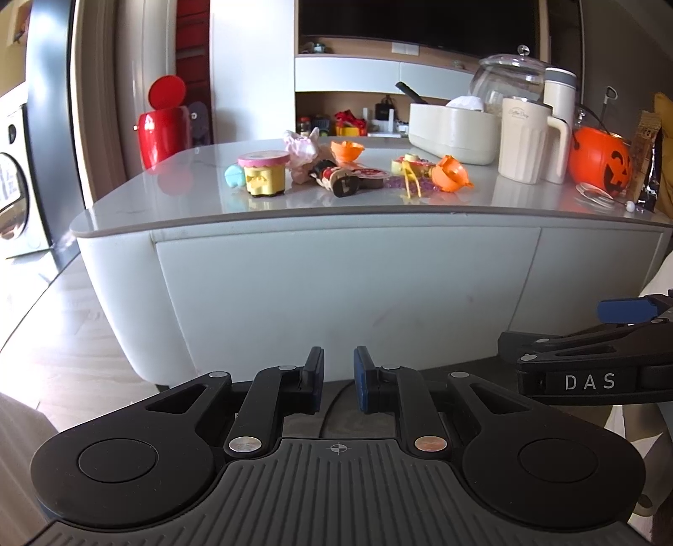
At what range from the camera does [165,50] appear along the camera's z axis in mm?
1105

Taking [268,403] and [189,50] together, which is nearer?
[268,403]

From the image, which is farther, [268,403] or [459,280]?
[459,280]

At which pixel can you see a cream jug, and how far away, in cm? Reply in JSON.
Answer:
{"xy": [526, 143], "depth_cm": 38.7}

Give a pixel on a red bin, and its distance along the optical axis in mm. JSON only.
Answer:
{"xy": [164, 126], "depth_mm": 1076}

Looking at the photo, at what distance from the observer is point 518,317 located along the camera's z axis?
40.7 centimetres

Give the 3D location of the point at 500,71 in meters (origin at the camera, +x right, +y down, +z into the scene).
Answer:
(0.349, -0.443, 0.500)

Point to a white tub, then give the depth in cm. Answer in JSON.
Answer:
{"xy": [452, 130], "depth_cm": 47.9}

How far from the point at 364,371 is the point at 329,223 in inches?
8.02

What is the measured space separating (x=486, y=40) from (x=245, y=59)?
4.780ft

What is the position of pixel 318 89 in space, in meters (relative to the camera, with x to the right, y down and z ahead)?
(-0.099, -0.973, 1.417)

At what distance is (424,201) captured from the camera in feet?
0.994

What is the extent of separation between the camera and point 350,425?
0.508 m

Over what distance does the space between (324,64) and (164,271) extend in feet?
4.992

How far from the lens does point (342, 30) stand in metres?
1.330

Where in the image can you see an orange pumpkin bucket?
[600,164]

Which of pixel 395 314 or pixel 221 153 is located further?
pixel 221 153

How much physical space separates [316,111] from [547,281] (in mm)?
1655

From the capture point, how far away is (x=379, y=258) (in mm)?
318

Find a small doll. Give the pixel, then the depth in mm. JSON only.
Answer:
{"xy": [337, 179], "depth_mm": 302}

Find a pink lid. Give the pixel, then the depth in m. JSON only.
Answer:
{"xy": [263, 159], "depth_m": 0.283}

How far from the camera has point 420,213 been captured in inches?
11.77

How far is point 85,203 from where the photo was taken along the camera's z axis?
1059 mm
